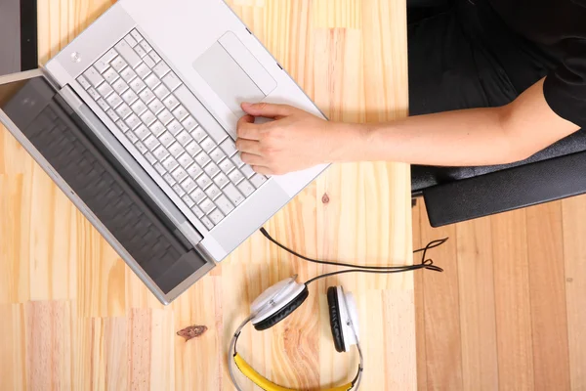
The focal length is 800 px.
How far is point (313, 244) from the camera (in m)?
1.124
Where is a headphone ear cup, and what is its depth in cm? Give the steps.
Position in the image: (335, 319)
Opposite edges: (330, 286), (340, 352)
Apparent size = sqrt((340 - 330)^2 + (352 - 286)^2) = 67 px
Actual size: about 8.9 cm
Distance from the camera = focal length * actual size / apparent size = 800 * 8.9 / 67 = 106.3 cm
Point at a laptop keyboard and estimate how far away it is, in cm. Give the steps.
Position in the image: (169, 130)
Opposite edges: (106, 54), (235, 206)
Apparent size = sqrt((235 - 106)^2 + (206 - 54)^2) = 199 px
Actual size: about 26.7 cm
Distance from the camera = focal length * actual size / apparent size = 800 * 26.7 / 199 = 107.3 cm
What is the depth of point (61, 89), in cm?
107.7
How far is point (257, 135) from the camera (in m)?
1.055
